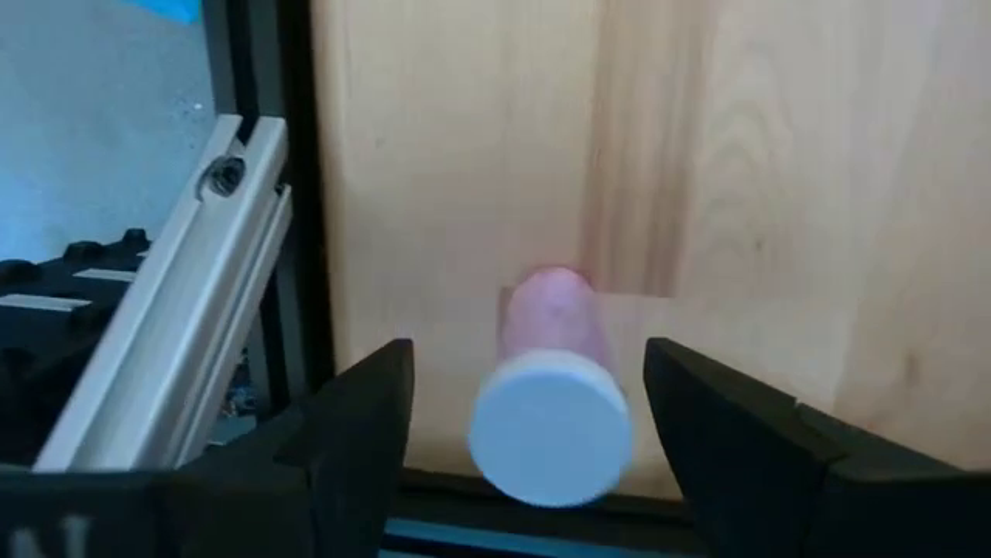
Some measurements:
Looking at this frame, how far are the fingertips from the pink bottle located at 550,406?
Roughly 3.6 cm.
